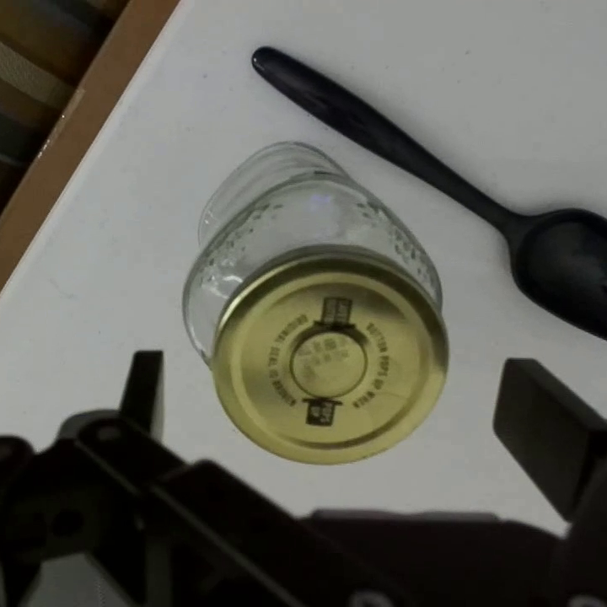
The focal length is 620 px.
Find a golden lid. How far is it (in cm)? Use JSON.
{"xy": [328, 363], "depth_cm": 16.8}
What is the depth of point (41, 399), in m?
0.382
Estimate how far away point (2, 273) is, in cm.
37.8
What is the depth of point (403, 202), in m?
0.329
